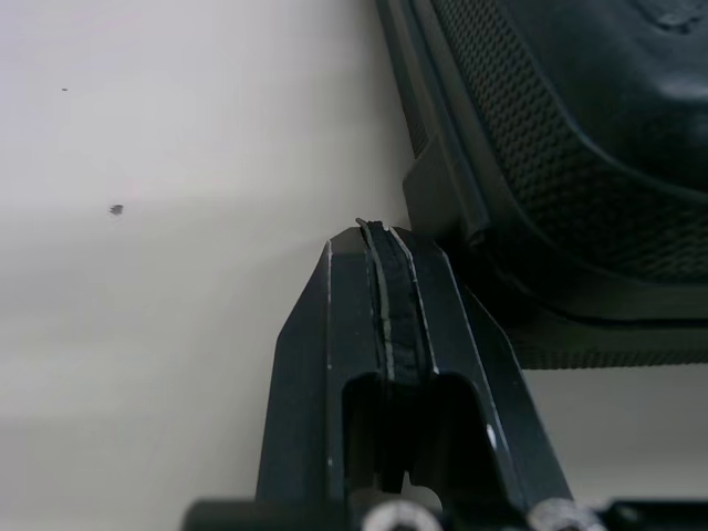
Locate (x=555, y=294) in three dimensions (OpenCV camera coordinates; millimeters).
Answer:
(30, 4, 65)

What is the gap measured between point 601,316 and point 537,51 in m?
0.042

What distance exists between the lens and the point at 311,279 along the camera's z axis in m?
0.070

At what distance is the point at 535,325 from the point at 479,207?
0.072 feet

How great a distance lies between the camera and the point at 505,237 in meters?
0.065

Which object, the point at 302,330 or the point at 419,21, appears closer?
the point at 302,330

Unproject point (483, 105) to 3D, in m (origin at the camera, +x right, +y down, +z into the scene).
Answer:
(0.022, -0.027, 0.072)

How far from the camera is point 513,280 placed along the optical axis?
0.067m

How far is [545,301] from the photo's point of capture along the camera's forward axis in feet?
0.221

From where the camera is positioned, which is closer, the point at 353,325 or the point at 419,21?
the point at 353,325

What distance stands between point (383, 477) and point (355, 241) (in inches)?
1.49

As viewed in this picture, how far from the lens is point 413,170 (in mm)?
96

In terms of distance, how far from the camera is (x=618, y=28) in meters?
0.058

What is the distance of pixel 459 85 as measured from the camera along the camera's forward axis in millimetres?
79

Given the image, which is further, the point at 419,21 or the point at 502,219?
the point at 419,21

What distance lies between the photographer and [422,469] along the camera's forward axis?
0.210ft

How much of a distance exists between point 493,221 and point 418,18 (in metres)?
0.063

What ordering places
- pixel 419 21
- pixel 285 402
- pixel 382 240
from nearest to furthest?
pixel 285 402
pixel 382 240
pixel 419 21

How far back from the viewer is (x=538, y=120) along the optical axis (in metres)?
0.061

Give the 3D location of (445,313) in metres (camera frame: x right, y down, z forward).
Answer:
(0.013, 0.007, 0.062)

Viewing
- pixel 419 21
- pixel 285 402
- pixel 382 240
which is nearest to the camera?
pixel 285 402
